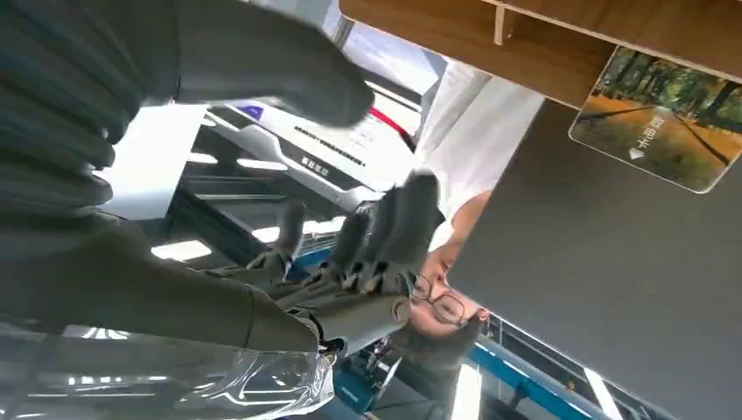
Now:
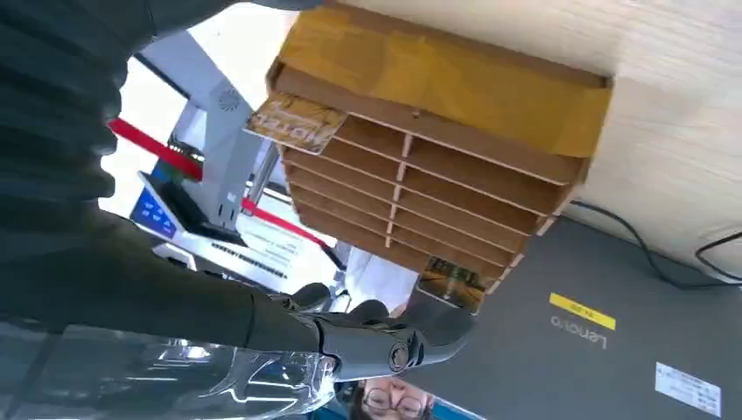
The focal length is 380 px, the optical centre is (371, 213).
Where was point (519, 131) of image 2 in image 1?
out of view
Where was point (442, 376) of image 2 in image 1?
[550, 303]
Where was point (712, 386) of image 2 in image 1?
out of view
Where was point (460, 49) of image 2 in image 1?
out of view
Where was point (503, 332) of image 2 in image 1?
[694, 238]
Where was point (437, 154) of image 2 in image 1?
out of view
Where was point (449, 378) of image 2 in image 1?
[563, 308]
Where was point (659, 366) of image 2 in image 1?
out of view
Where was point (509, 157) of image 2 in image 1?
out of view
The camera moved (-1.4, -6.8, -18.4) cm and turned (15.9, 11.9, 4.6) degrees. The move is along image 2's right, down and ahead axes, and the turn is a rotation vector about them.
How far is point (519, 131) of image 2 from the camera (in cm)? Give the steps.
Match in image 1: out of view, so can't triangulate
Depth ≈ 21.8 cm
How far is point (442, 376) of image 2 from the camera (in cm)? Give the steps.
Match in image 1: (550, 303)
Lens distortion: small
Without the rotation = (550, 303) rotated by (-15.9, -11.9, -4.6) degrees = (485, 401)
Parallax in x = 485 - 442 = 43 px
Pixels from centre = 485 - 371 = 114 px
Depth = (focal length * move right - pixels from centre * move ahead) / parallax = (380 * (-1.4) - 114 * (-18.4)) / 43 = (-532 - (-2097.6)) / 43 = 1565.6 / 43 = 36.4 cm
